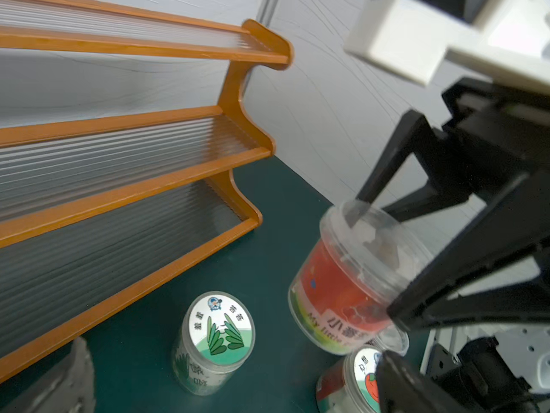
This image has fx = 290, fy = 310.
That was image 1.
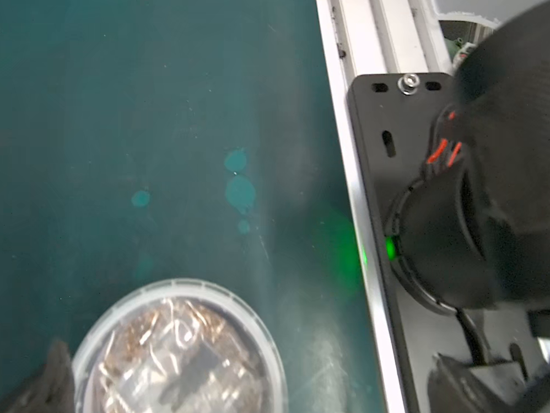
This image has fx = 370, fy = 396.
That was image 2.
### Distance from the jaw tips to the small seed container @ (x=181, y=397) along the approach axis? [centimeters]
1.1 cm

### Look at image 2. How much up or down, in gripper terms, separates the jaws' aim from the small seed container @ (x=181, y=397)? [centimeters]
2.4 cm down

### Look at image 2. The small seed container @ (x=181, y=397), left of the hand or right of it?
Left

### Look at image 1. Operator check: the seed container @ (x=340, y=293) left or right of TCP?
Right

